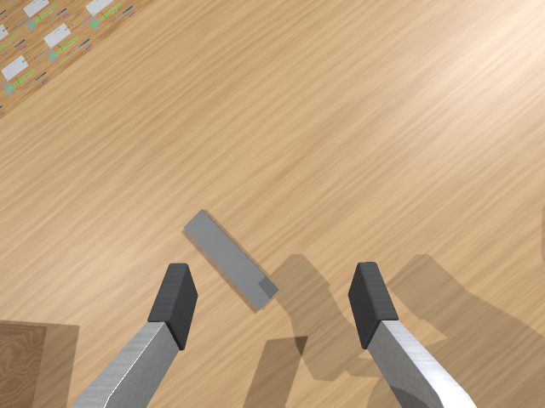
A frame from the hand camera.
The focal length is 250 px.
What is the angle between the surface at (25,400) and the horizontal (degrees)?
about 90 degrees

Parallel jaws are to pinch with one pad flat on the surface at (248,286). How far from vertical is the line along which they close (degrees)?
about 0 degrees

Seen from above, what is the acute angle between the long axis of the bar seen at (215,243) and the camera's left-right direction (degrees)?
about 45 degrees

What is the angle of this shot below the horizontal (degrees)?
about 76 degrees

